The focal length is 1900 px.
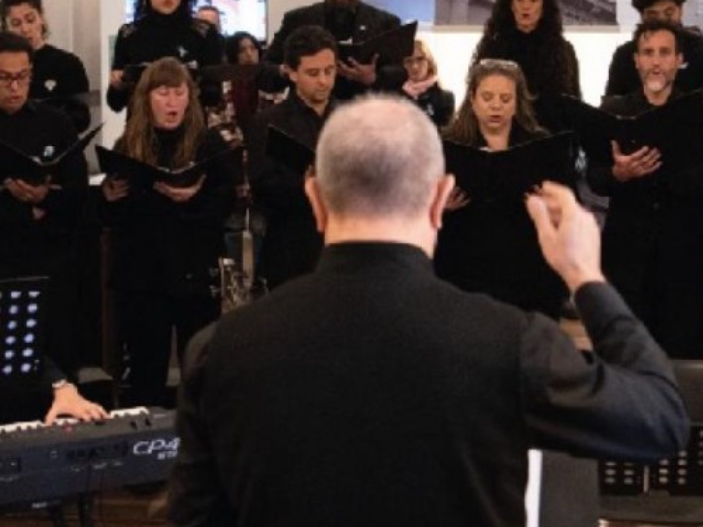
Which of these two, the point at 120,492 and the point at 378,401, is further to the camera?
the point at 120,492

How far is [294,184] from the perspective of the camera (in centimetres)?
641

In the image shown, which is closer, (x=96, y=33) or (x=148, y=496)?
(x=148, y=496)

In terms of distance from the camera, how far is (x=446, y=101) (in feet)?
26.5

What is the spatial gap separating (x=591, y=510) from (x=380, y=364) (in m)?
1.06

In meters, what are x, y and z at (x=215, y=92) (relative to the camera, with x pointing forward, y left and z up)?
(7.42, 0.53, 0.67)

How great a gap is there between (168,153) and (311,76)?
1.83 feet

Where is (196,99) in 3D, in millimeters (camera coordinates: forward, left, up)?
(6527, 534, 565)

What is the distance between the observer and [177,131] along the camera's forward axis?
643cm

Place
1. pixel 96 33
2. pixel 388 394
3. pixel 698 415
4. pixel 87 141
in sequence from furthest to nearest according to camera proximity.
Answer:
1. pixel 96 33
2. pixel 87 141
3. pixel 698 415
4. pixel 388 394

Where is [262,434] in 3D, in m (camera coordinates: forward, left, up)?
(2.41, 0.11, -0.22)

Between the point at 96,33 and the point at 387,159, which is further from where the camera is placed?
the point at 96,33

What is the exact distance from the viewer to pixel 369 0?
13.2 meters

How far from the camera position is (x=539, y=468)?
3.34 meters

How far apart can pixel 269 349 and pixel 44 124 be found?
4.37 m

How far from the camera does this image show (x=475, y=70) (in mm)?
6328

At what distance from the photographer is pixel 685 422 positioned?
8.14ft

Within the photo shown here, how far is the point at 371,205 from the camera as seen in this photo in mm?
2403

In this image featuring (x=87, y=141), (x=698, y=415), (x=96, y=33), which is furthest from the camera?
(x=96, y=33)

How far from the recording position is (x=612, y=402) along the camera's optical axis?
2.36 m

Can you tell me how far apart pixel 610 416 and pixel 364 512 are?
0.33m

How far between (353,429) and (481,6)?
10.6 m

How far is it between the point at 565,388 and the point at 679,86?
16.5 ft
